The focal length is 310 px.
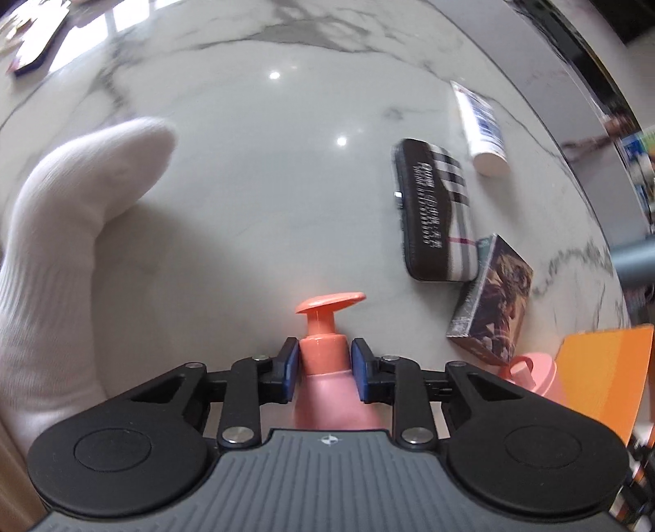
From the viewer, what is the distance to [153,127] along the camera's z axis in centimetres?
10.7

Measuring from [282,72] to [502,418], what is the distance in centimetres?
24.8

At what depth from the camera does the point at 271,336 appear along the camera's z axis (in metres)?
0.163

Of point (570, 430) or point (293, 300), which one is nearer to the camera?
point (570, 430)

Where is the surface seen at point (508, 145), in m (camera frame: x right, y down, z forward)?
(0.197, -0.143, 0.275)

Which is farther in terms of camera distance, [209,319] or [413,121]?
[413,121]

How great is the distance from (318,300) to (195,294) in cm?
7.1

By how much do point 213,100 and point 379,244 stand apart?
153 mm

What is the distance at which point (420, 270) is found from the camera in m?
0.185

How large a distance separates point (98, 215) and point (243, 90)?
5.43 inches

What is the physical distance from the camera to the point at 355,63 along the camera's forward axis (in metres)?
0.222

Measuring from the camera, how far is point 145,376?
136 millimetres

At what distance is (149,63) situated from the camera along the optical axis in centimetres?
16.2

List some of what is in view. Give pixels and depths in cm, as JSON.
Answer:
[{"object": "picture-printed box", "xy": [495, 299], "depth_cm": 19.3}, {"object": "dark plaid case", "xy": [434, 213], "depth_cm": 18.9}, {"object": "pink pump bottle", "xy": [327, 356], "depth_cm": 12.7}, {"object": "marble table", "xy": [245, 143], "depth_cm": 17.8}, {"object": "pink cup", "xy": [532, 377], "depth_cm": 17.3}, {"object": "white tube", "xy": [483, 130], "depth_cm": 22.5}]

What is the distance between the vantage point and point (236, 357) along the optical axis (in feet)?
0.509

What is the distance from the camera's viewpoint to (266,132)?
0.183 m

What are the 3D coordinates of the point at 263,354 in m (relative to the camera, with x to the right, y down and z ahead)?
(-0.037, 0.044, 0.160)

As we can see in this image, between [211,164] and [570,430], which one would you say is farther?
[211,164]
